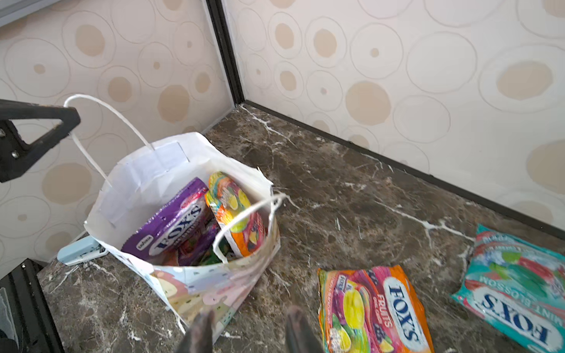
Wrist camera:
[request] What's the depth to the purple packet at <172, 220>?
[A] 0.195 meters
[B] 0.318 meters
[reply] B
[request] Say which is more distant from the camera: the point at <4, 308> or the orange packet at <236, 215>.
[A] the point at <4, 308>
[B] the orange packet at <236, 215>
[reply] A
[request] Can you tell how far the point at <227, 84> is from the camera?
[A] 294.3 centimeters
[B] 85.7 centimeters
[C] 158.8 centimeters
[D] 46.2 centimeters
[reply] B
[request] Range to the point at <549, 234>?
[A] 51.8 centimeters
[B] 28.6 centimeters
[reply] A
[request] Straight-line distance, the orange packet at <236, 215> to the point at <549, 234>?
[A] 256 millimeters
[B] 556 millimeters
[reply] B
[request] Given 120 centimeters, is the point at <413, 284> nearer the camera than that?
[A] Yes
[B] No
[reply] A
